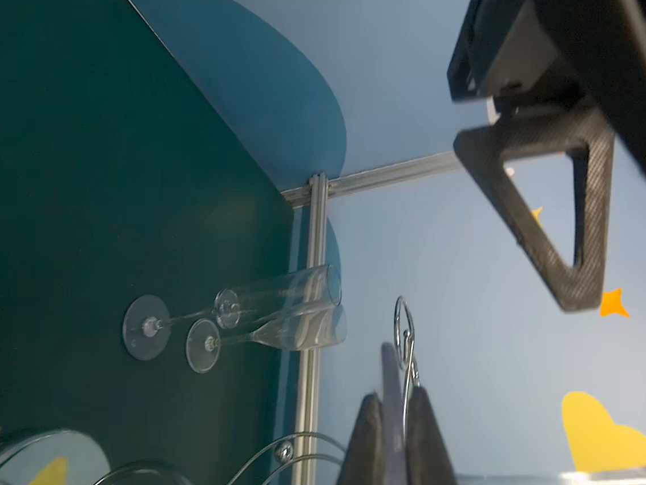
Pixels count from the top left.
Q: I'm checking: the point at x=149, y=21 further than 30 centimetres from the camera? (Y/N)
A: Y
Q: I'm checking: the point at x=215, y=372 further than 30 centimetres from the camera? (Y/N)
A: Y
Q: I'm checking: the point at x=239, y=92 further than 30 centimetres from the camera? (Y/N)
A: Y
